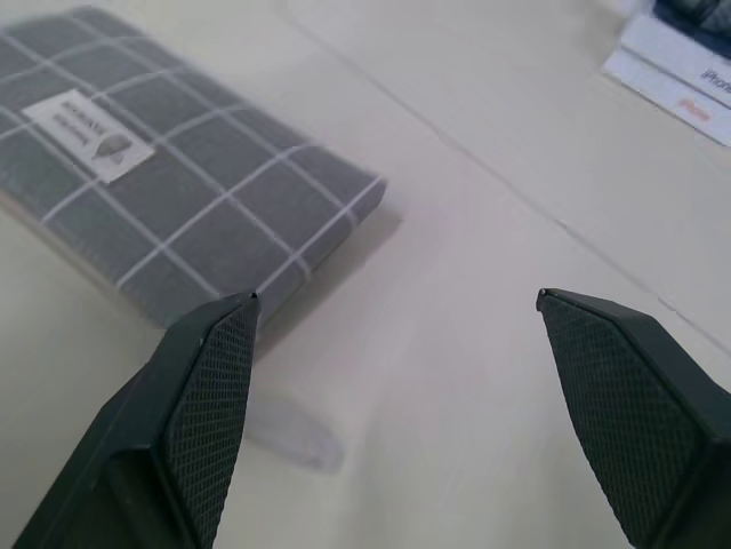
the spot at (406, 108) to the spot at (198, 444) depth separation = 25.1 cm
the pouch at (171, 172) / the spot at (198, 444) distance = 15.7 cm
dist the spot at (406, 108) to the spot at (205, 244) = 19.7 cm
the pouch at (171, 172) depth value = 19.4 cm
